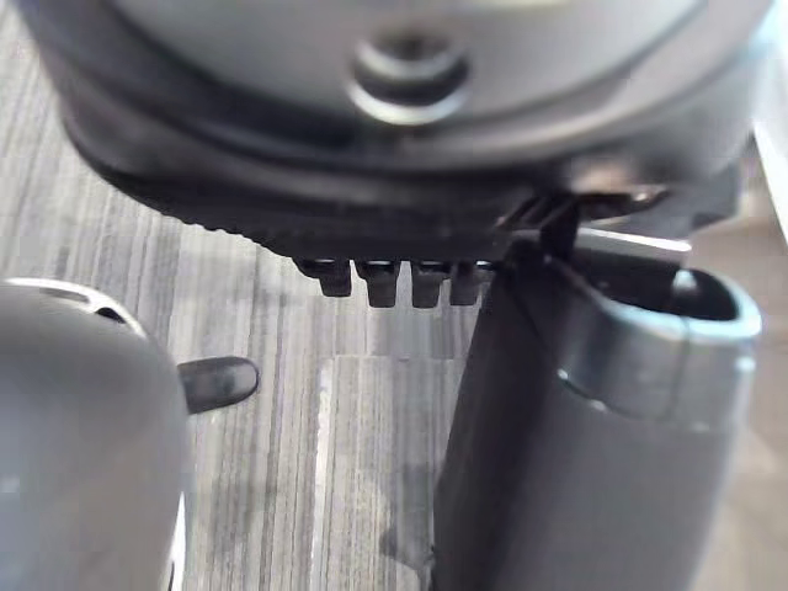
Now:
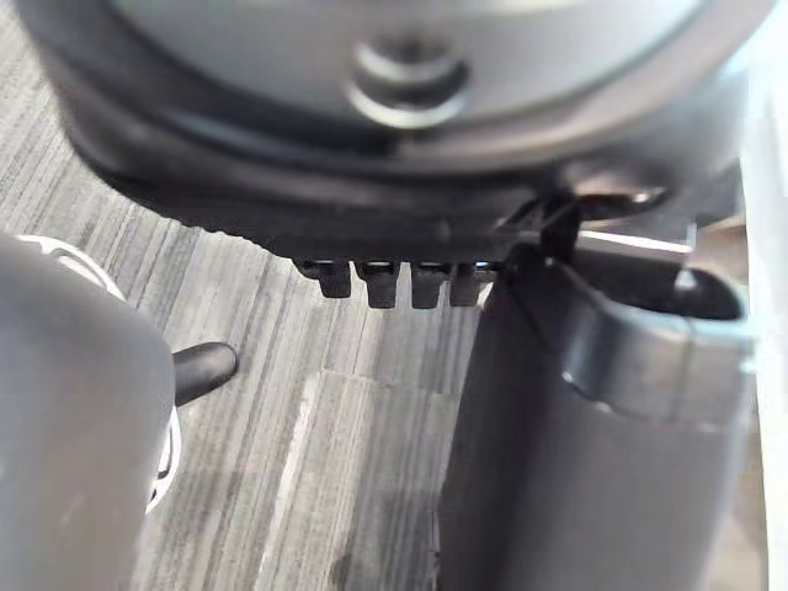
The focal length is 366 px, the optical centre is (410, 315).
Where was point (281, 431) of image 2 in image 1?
[306, 422]
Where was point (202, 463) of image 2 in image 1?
[235, 466]
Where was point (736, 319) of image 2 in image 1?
on the gripper
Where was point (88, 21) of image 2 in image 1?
on the gripper
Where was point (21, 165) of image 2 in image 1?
out of view
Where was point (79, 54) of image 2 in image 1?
on the gripper
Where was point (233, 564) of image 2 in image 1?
[285, 556]
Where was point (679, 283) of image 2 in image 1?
on the gripper
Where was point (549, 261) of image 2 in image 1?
on the gripper
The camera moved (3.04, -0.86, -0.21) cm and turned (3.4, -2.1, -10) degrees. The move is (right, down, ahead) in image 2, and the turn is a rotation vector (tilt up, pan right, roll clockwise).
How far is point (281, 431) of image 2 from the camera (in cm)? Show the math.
In image 1: (306, 422)
Lens distortion: small
Corrected for the turn = (306, 422) rotated by (-3.4, 2.1, 10) degrees = (300, 426)
Disparity in x = 300 − 281 = 19 px
Pixels from centre = 300 − 410 = -110 px
Depth = (focal length × move right − pixels from centre × move ahead) ÷ disparity = (366 × 3.04 − (-110) × (-0.21)) ÷ 19 = (1112.64 − 23.1) ÷ 19 = 1089.54 ÷ 19 = 57.3 cm
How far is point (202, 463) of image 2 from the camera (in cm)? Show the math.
In image 1: (235, 466)
Lens distortion: small
Corrected for the turn = (235, 466) rotated by (-3.4, 2.1, 10) degrees = (222, 457)
Disparity in x = 222 − 202 = 20 px
Pixels from centre = 222 − 410 = -188 px
Depth = (focal length × move right − pixels from centre × move ahead) ÷ disparity = (366 × 3.04 − (-188) × (-0.21)) ÷ 20 = (1112.64 − 39.48) ÷ 20 = 1073.16 ÷ 20 = 53.7 cm
